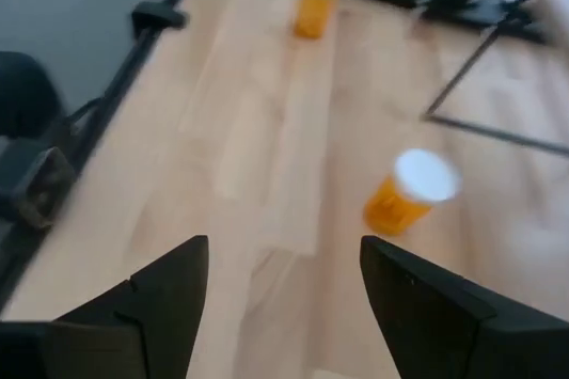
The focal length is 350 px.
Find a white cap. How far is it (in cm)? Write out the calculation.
Location: (427, 179)
Edge pixels: (395, 162), (456, 193)
Apparent size = √((456 − 395)² + (193 − 162)²) = 68 px
True size ≈ 4.5 cm
Depth = focal length × true size ÷ apparent size = 350 × 4.5 ÷ 68 = 23.2 cm
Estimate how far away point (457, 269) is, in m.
0.28
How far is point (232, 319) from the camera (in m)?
0.23
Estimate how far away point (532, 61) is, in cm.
47.0
